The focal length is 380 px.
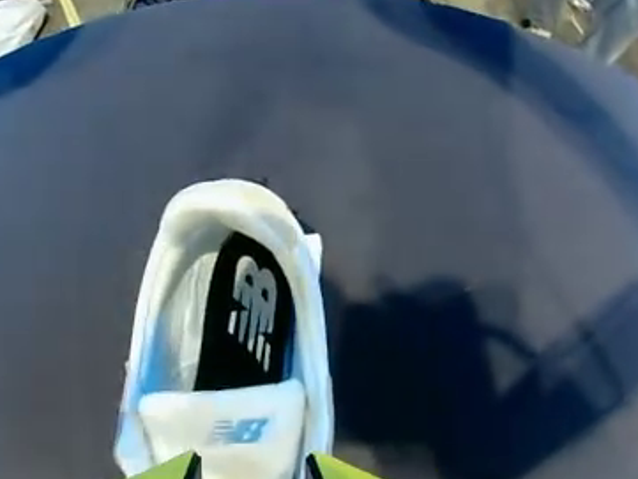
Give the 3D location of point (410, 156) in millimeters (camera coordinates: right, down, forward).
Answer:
(70, -64, 272)

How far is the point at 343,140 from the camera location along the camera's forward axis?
27.1 cm

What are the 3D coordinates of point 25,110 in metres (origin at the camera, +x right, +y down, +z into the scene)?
(-0.267, -0.142, 0.262)

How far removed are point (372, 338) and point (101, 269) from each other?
0.654 feet

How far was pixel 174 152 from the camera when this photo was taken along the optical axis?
0.260 metres

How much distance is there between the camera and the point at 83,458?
20.7 centimetres

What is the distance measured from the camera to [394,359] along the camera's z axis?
242 mm

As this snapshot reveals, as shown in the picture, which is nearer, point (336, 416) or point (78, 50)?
point (336, 416)

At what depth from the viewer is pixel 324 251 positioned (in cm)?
25.3

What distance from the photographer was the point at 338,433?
229mm

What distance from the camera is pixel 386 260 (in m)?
0.255

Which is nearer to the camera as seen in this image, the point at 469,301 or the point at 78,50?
the point at 469,301

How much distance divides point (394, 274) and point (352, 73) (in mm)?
164

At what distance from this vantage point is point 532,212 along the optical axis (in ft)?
0.897

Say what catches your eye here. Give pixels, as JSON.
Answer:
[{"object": "black insole", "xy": [250, 320]}]

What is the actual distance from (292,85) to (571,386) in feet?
1.095

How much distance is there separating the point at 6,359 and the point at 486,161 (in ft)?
1.400
